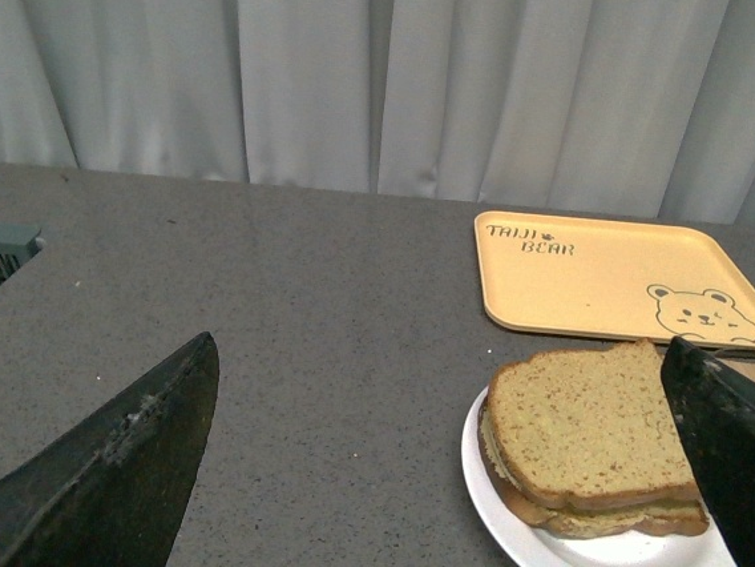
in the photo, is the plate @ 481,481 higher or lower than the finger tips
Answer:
In the photo, the plate @ 481,481 appears lower than the finger tips.
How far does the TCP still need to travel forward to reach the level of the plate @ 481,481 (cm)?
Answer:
The plate @ 481,481 is 15.6 centimeters ahead.
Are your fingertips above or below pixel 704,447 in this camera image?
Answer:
In the camera image, the fingertips are above pixel 704,447.
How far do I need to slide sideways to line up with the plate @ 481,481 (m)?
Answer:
Maybe 0.054 meters right.
